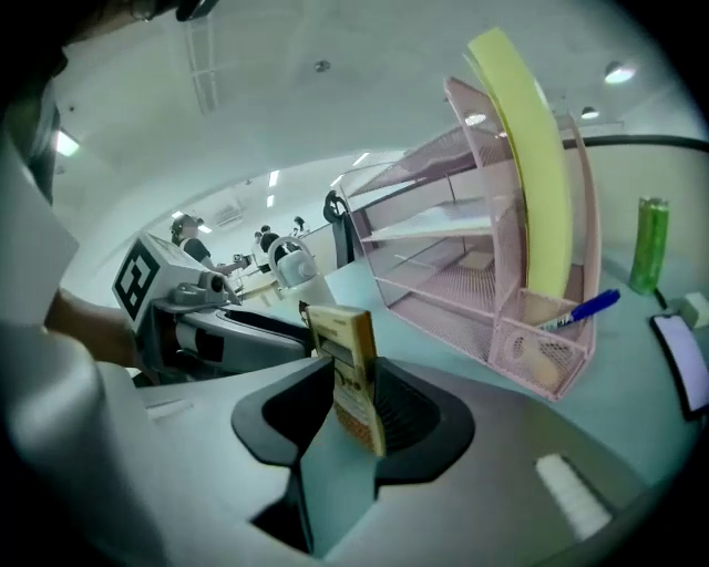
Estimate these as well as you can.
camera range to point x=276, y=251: 11 inches
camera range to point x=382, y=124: 103 inches
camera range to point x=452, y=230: 6 inches
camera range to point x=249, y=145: 69 inches
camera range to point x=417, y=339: 10 inches
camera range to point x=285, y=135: 76 inches
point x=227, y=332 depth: 4 inches
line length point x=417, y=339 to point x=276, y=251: 12 inches
